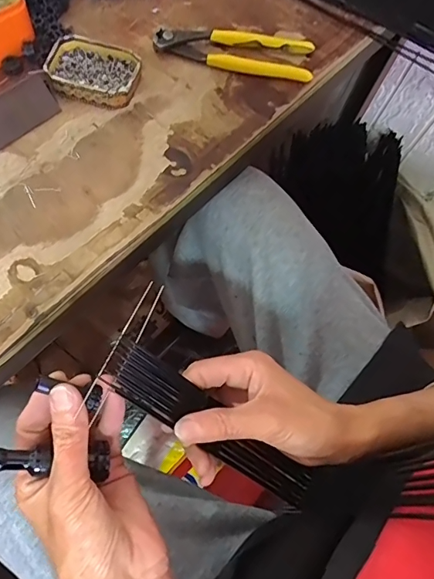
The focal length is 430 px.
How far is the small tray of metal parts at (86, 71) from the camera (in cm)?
42.9
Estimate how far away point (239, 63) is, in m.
0.445
